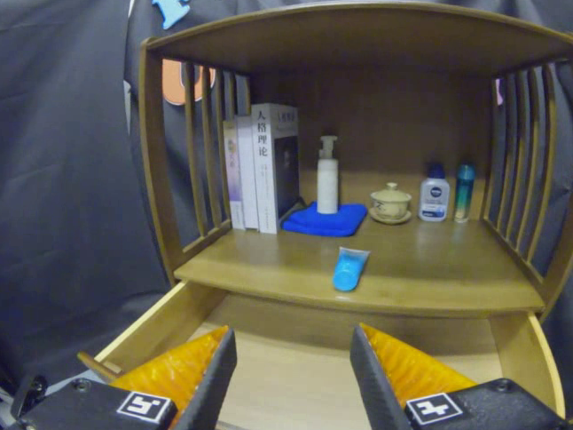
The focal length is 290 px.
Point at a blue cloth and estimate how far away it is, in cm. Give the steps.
Pixel: (306, 221)
Edges: (288, 217), (362, 220)
Span in the image = sqrt((362 - 288)^2 + (220 - 217)^2) = 74 px
True span ≈ 14.5 cm
Depth = focal length * true span / span in the image = 290 * 14.5 / 74 = 56.8 cm
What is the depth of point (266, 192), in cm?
51.8
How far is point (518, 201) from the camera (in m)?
0.379
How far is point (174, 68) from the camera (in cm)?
88.6
